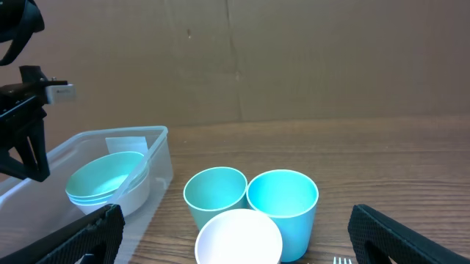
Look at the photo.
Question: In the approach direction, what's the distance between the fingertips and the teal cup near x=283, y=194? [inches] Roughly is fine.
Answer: Only counting the approach direction, the teal cup near x=283, y=194 is forward of the fingertip plane by 7 in.

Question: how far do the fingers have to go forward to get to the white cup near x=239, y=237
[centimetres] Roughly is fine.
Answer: For the fingertips to be even with the white cup near x=239, y=237, the arm must advance 9 cm.

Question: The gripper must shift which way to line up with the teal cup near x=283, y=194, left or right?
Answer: To bring the tool in line with the teal cup near x=283, y=194, nudge it right.

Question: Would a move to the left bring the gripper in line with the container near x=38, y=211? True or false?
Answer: True.

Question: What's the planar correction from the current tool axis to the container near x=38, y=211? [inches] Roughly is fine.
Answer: The alignment correction needed for the container near x=38, y=211 in the gripper's frame is 11 in left and 7 in down.

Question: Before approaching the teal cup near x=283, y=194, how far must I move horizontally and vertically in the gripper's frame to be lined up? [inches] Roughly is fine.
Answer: Aligning the claw with the teal cup near x=283, y=194 in the end effector's frame takes 2 in right and 5 in down.

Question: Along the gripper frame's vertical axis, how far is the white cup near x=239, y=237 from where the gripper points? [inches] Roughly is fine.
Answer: The up/down offset of the white cup near x=239, y=237 from the tool axis, in the end effector's frame, is 4 in down.

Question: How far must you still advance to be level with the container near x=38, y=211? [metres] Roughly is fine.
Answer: The remaining forward travel before the fingers are even with the container near x=38, y=211 is 0.20 m.

